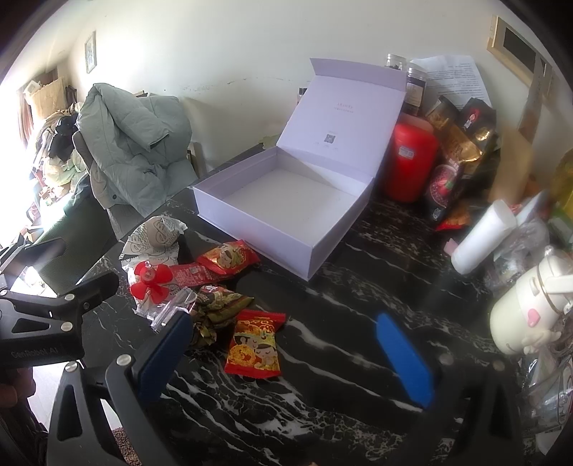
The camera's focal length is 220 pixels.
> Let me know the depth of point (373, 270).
About 291 mm.
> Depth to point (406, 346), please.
About 212 mm.
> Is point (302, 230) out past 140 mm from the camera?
Yes.
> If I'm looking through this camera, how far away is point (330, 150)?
About 392 mm.
